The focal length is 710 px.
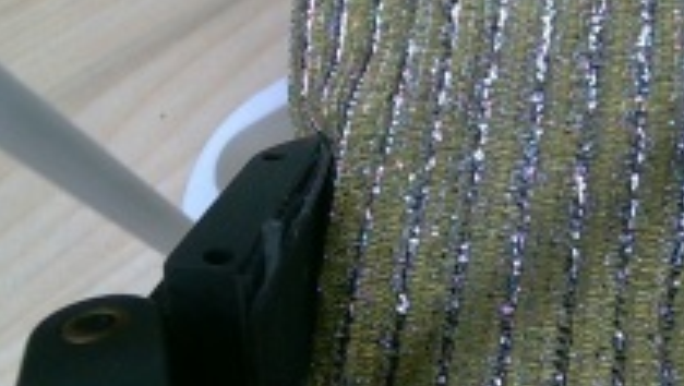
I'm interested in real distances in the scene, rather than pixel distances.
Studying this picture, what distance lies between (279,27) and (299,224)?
0.414ft

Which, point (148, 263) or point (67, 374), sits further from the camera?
point (148, 263)

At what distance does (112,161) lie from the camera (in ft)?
0.345

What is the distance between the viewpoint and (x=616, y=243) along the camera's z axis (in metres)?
0.085

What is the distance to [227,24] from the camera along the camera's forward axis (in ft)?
0.674

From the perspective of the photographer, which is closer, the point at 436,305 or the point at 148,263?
the point at 436,305

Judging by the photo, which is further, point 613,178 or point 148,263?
point 148,263

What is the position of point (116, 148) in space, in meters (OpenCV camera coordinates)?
(-0.057, -0.012, 0.198)

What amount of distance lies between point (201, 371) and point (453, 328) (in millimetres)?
31

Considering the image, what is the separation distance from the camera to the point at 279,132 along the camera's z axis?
0.163 m

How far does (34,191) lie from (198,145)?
4.3 centimetres

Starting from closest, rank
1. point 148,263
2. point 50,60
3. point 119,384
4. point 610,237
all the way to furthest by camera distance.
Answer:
point 119,384, point 610,237, point 148,263, point 50,60

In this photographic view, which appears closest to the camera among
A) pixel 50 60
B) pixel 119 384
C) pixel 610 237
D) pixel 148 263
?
pixel 119 384

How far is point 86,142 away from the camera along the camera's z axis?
0.324 feet

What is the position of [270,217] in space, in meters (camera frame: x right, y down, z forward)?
(-0.007, 0.003, 0.080)

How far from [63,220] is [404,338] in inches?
5.06

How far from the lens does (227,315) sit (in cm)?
7.1

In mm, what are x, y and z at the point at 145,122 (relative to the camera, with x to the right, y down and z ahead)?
(-50, -19, 199)

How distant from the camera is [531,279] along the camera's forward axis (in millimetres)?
87

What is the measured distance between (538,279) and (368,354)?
0.023 meters

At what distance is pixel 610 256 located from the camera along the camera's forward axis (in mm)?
85

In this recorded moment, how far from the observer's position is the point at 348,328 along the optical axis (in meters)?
0.092

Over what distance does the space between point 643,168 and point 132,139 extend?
145 millimetres
